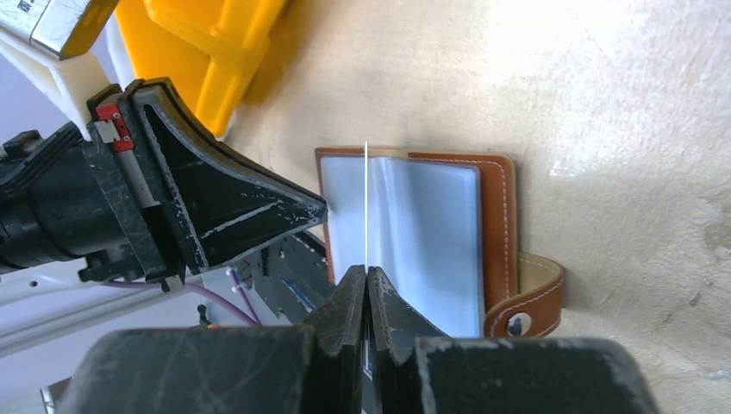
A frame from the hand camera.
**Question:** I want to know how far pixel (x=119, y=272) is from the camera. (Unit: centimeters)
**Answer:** About 35 cm.

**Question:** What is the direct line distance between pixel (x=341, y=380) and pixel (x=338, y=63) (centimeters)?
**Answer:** About 21 cm.

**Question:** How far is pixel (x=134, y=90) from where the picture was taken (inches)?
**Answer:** About 7 in.

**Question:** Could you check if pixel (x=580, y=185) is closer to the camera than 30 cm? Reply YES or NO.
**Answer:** YES.

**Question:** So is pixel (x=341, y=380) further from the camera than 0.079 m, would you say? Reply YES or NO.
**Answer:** NO.

